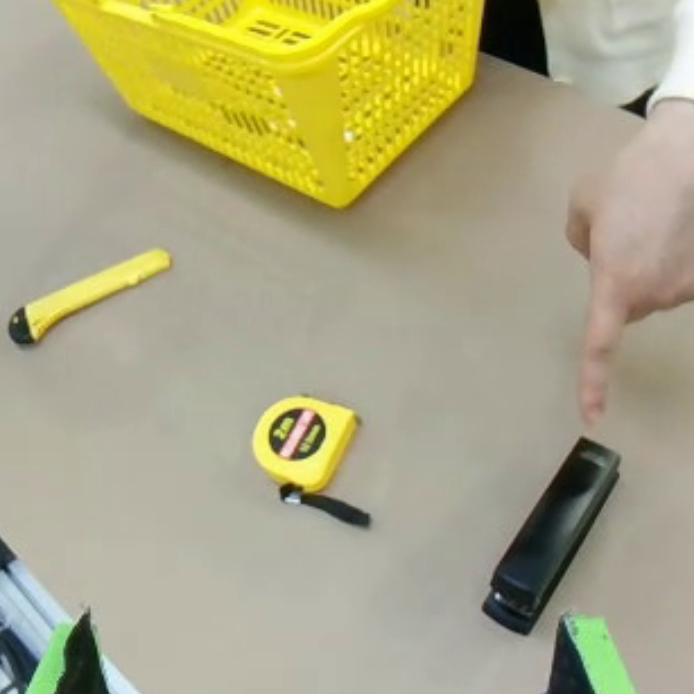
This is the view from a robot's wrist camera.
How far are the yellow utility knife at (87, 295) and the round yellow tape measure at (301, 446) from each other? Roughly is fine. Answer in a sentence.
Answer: The 3D distance between the yellow utility knife at (87, 295) and the round yellow tape measure at (301, 446) comes to 242 millimeters.
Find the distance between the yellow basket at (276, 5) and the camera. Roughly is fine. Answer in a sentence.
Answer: The z-distance from the camera to the yellow basket at (276, 5) is 795 millimeters.
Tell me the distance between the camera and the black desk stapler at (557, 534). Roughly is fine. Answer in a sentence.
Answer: Seen from the camera, the black desk stapler at (557, 534) lies at a depth of 442 millimeters.
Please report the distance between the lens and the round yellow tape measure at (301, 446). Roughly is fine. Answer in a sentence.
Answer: The round yellow tape measure at (301, 446) sits 526 millimeters from the camera.
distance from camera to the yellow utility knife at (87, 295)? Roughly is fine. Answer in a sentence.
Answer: From where the picture was taken, the yellow utility knife at (87, 295) is about 647 millimeters away.
